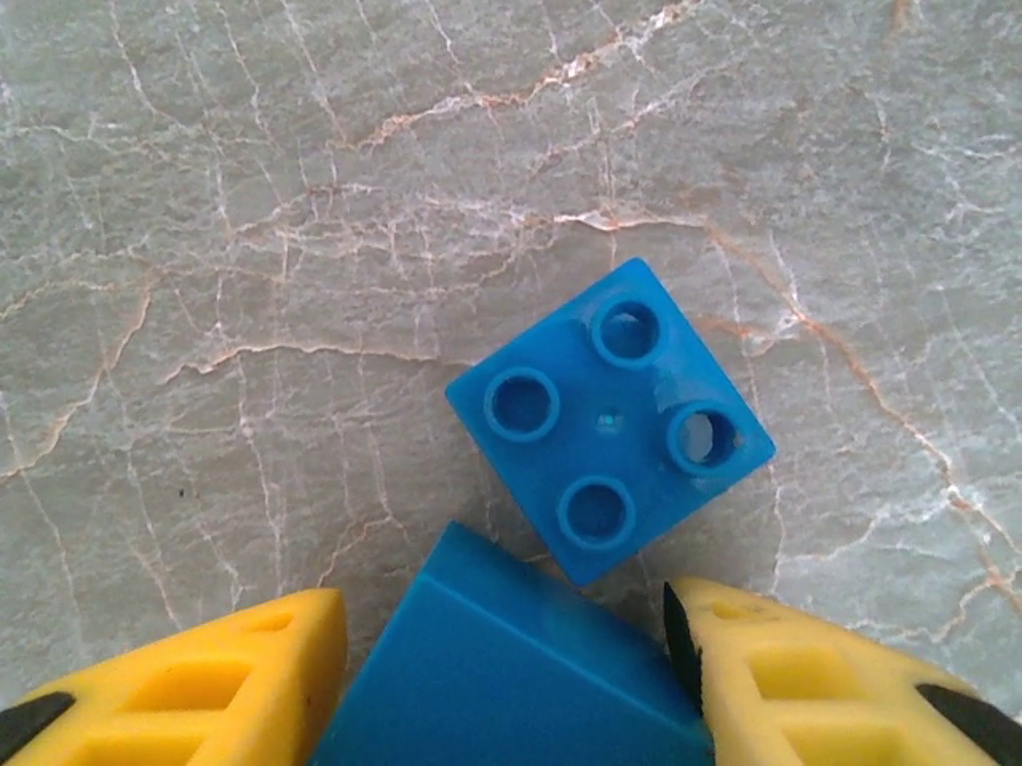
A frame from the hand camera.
The camera's distance to the blue lego seen at x=609, y=418 comes out to 0.080 metres.
Side to side, the width of the blue lego seen at x=609, y=418 is about 0.031 metres.
